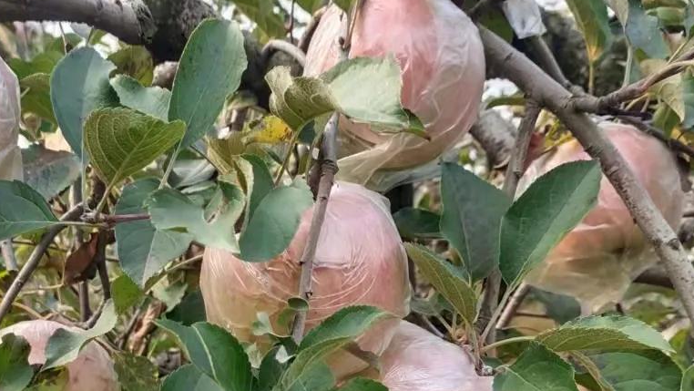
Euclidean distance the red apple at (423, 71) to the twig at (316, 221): 9.6 cm.
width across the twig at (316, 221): 0.4 cm.
